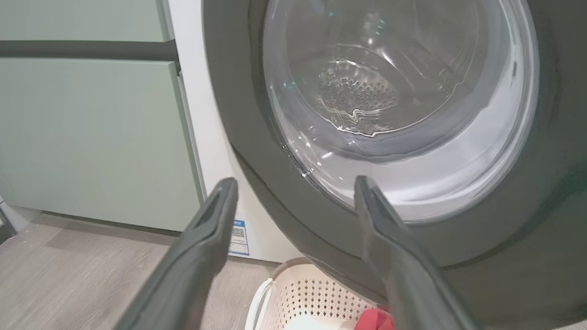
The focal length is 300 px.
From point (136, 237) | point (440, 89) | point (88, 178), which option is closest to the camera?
point (440, 89)

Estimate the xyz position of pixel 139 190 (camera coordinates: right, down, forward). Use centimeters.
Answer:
(-33.1, 5.5, 65.7)

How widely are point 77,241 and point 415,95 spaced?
91.6 centimetres

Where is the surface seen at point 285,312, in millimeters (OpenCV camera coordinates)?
(-15, 277, 576)

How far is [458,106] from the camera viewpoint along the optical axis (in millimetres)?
427

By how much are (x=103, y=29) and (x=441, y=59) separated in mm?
504

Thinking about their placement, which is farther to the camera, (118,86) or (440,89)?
(118,86)

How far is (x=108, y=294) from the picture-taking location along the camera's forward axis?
2.269 ft

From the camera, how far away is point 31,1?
45.2 centimetres

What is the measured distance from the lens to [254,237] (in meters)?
0.67

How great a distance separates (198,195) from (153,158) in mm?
113

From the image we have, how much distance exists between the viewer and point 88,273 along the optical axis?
73.9cm

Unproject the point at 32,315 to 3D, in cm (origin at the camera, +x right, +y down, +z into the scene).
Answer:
(-55.9, 32.4, 65.0)

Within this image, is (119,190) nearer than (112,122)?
No

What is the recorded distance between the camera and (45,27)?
473mm

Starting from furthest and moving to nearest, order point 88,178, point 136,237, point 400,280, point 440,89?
point 136,237 > point 88,178 > point 440,89 > point 400,280

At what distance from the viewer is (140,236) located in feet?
2.74

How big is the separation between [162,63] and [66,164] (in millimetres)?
378

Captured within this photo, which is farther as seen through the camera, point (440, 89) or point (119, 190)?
point (119, 190)

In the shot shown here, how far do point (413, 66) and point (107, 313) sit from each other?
0.76m

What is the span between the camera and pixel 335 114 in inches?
18.93

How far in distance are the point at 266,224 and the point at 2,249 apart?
76.1 cm

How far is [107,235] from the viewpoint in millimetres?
842
